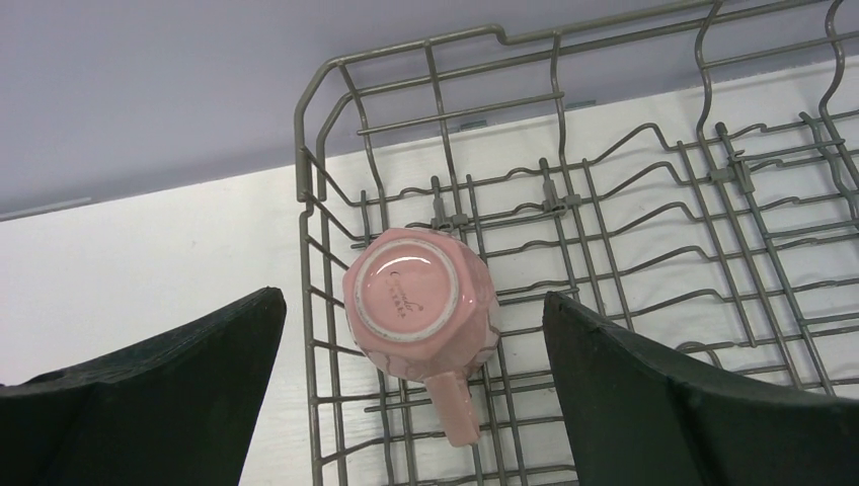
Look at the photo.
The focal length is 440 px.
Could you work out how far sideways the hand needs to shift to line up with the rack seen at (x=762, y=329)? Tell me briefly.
22.0 cm to the right, more or less.

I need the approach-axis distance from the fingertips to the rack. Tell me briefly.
Around 5.7 cm to go.

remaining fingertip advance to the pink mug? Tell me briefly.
2.9 cm or so.

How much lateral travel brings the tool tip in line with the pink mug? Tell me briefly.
Approximately 0.1 cm to the right.

